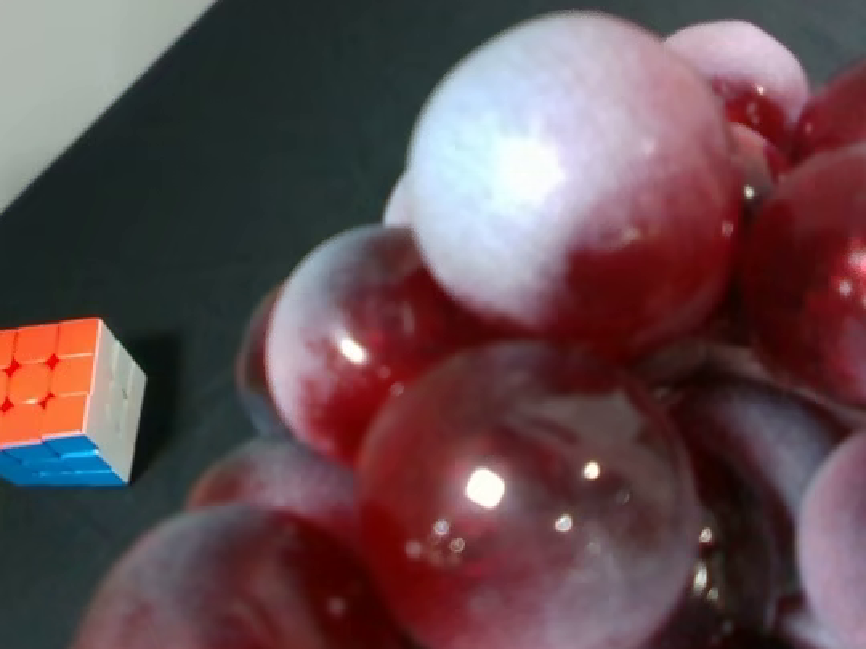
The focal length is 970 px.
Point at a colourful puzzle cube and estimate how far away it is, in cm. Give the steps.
Pixel: (55, 388)
Opposite edges: (52, 324), (52, 484)
Apparent span = 484 - 324 = 160 px
Real span ~ 7.3 cm
Distance = focal length * real span / apparent span = 970 * 7.3 / 160 = 44.3 cm
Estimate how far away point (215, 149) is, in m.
0.538
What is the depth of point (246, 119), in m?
0.547
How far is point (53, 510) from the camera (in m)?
0.443
